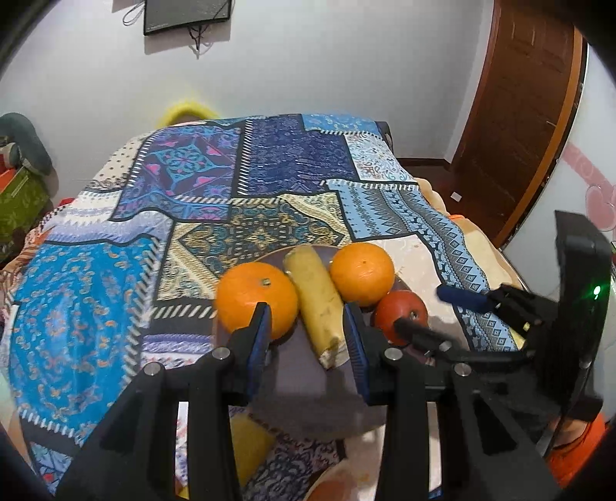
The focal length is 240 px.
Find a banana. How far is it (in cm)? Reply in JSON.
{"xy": [317, 305], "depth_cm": 18.6}
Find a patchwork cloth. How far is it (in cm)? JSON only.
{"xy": [270, 170], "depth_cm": 38.4}
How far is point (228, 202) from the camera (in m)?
0.325
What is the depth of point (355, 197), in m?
0.369
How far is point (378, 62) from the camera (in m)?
1.039
